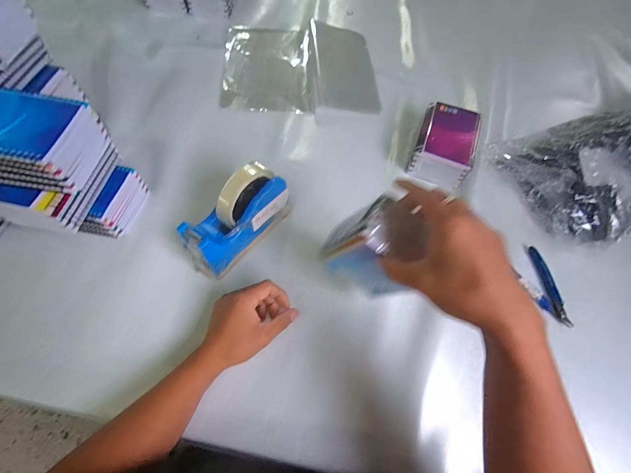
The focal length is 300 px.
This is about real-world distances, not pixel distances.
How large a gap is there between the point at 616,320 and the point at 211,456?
62.5cm

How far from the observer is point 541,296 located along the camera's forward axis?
0.43m

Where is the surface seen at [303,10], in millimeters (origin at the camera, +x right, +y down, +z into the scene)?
(-30, -572, 769)

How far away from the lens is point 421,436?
0.35 metres

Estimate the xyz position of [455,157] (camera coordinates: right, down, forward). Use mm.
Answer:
(226, -127, 488)

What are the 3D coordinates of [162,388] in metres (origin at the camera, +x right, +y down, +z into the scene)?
(-0.162, 0.161, 0.322)

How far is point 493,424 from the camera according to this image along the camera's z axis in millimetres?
239

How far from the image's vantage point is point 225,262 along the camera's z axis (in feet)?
1.37

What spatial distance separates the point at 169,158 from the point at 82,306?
0.844 feet

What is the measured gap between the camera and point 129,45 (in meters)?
0.62

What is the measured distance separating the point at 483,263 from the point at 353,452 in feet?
0.87

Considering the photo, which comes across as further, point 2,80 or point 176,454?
point 176,454

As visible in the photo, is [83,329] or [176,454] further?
[176,454]

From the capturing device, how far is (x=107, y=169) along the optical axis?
41.5 cm

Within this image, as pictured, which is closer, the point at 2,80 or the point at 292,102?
the point at 2,80

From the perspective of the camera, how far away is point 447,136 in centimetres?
50.5

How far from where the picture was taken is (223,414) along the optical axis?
352 mm

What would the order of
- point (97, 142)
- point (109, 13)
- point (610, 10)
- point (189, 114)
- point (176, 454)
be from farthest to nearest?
point (610, 10) → point (109, 13) → point (189, 114) → point (176, 454) → point (97, 142)

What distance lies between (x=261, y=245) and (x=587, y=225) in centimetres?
41.7

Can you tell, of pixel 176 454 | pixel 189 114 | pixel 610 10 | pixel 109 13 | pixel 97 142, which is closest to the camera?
pixel 97 142

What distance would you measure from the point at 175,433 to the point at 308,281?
22.6 cm

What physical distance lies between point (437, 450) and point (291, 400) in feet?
0.57

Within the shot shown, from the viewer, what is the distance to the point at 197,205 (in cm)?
48.9
